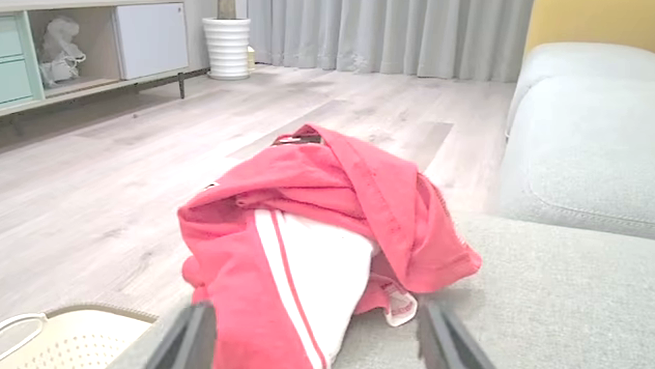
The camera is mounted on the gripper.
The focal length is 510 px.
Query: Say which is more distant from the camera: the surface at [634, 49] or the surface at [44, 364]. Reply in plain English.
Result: The surface at [634, 49].
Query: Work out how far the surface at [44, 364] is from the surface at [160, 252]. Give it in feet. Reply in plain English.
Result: 1.7 feet
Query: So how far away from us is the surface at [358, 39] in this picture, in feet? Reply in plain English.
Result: It's roughly 13.2 feet from the lens.
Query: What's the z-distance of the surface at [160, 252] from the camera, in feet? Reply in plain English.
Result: 4.0 feet from the camera.
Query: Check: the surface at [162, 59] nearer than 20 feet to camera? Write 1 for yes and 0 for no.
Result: 1
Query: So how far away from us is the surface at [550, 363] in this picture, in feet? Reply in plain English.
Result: The depth is 1.0 feet.
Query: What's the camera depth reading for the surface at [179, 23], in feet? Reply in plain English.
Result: Somewhere near 9.1 feet.
